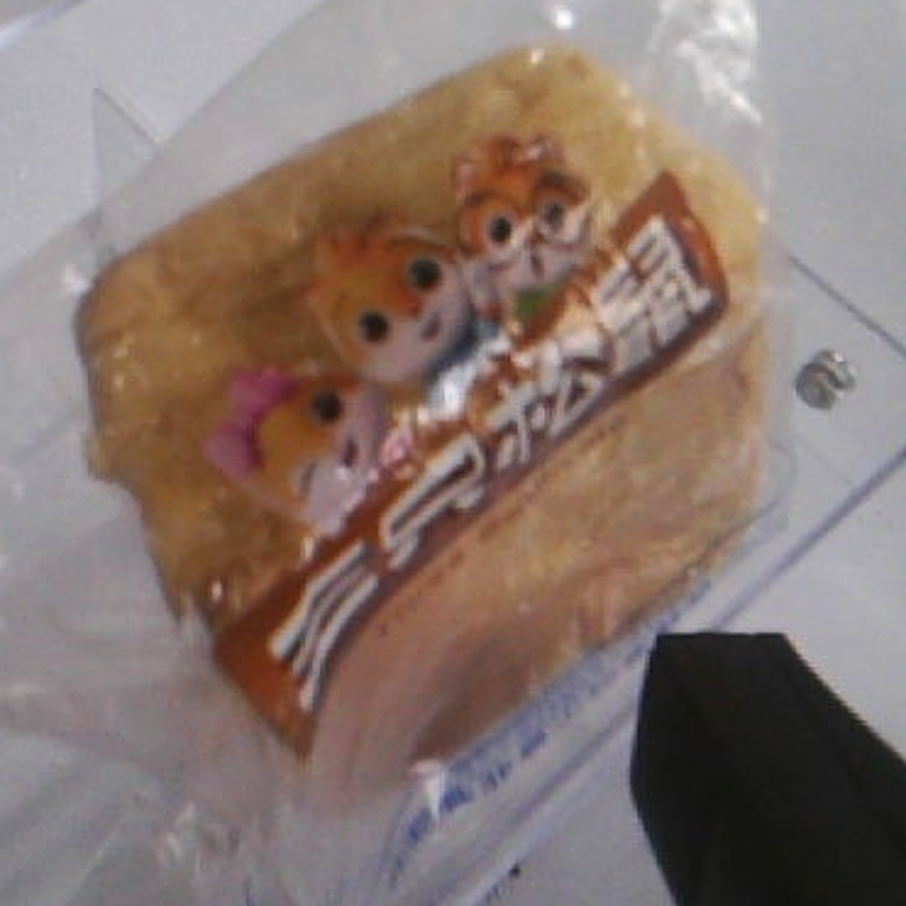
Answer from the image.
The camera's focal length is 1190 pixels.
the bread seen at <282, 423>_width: 7.7 centimeters
